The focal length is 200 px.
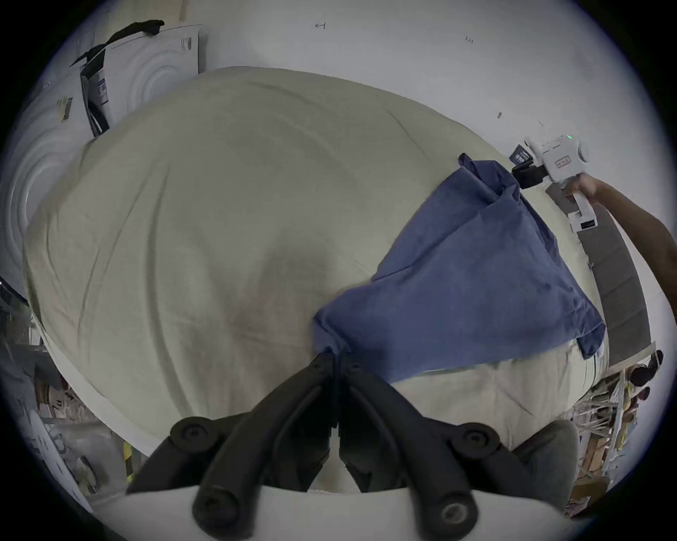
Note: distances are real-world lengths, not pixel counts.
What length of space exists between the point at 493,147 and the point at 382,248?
113.9 cm

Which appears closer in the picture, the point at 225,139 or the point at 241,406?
the point at 241,406

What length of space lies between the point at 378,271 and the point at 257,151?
7.55 inches

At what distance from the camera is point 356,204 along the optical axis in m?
0.185

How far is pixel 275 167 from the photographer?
0.611 feet

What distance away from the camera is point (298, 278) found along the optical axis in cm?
14.3

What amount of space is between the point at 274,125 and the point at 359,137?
12.8 centimetres

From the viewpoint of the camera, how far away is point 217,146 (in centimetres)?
18.8

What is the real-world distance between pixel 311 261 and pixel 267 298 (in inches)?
1.71

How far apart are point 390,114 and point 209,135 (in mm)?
406

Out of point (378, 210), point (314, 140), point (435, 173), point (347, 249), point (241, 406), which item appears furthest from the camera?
point (435, 173)

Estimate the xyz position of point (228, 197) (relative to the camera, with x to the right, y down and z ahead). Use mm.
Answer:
(-102, -68, 158)

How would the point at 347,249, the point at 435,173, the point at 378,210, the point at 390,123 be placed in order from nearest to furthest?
1. the point at 347,249
2. the point at 378,210
3. the point at 435,173
4. the point at 390,123

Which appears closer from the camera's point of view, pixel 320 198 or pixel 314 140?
pixel 320 198

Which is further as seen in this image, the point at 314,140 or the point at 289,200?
the point at 314,140

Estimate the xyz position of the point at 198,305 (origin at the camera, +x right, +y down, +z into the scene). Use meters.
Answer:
(-0.098, 0.024, 0.116)

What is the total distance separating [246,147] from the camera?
195 mm

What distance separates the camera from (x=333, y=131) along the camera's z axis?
9.85 inches

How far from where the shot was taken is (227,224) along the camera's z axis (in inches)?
5.75

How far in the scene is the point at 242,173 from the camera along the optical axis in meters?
0.174

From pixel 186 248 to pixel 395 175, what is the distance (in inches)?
9.43

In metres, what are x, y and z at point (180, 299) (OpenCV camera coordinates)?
(-0.114, 0.020, 0.114)

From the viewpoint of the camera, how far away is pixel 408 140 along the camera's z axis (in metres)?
0.307
